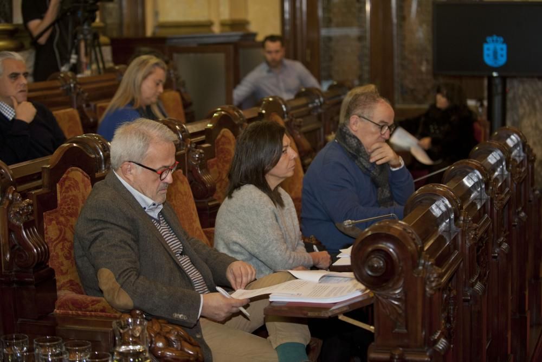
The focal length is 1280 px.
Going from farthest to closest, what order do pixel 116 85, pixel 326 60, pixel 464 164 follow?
pixel 326 60, pixel 116 85, pixel 464 164

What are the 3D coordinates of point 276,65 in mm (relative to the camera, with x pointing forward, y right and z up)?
(11711, 52, 1059)

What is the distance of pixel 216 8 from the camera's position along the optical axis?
14396mm

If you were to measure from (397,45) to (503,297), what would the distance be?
9155mm

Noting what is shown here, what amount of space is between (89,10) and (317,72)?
4.69 metres

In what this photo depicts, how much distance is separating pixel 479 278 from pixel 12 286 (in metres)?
1.51

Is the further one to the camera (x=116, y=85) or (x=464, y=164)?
(x=116, y=85)

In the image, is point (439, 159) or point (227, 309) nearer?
point (227, 309)

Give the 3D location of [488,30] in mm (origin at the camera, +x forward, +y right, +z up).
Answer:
(10653, 1812, 1253)

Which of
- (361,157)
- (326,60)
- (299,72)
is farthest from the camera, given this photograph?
(326,60)

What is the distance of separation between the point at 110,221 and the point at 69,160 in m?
0.51

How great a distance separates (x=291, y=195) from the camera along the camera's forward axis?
6948 millimetres

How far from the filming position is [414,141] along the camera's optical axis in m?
9.14

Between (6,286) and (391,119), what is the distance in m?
2.23

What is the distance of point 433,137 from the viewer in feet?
34.3

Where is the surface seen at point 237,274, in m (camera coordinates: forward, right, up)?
(4.36, -0.12, -0.32)

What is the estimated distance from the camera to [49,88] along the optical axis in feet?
27.3

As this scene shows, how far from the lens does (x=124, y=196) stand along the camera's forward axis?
4.03 meters

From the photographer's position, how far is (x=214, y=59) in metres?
11.8

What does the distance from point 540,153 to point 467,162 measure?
680 centimetres

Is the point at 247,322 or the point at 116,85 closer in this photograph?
the point at 247,322

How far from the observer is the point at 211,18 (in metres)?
14.4

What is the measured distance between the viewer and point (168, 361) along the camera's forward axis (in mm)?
3565
